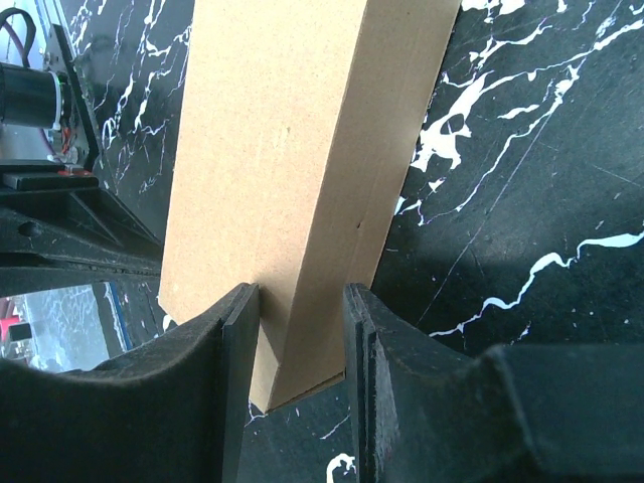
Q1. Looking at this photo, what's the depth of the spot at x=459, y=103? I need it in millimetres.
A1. 143

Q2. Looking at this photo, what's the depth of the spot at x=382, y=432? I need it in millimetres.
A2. 76

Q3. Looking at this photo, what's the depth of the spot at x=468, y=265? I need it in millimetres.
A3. 145

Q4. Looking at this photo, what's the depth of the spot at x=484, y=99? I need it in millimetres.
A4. 137

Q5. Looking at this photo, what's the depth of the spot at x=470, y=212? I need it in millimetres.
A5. 143

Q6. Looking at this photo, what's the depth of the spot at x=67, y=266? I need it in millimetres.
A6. 211

